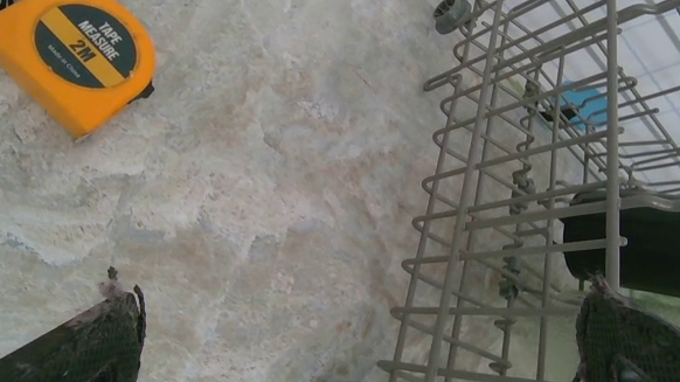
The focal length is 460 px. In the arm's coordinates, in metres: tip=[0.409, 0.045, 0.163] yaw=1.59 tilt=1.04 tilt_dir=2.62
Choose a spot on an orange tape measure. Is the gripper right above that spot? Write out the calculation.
Orange tape measure: pixel (70, 51)
Spot straight below the gripper: (134, 322)
Offset right in the image ≈ -0.049 m
Offset up in the image ≈ 0.112 m
Image right, in the arm's axes = (cos(yaw), sin(yaw)) = (cos(1.59), sin(1.59)) = (-0.019, 1.000)
Image up, in the arm's axes = (-sin(yaw), cos(yaw)) = (-1.000, -0.019)
Move = offset right × image right + offset up × image up = -0.049 × (-0.019, 1.000) + 0.112 × (-1.000, -0.019) = (-0.111, -0.051) m
Goal = tip + move = (0.409, 0.045) + (-0.111, -0.051) = (0.298, -0.006) m
Distance to move = √((-0.111)² + (-0.051)²) = 0.122 m
Lined up (within 0.02 m)? 0.122 ≥ 0.02, so no
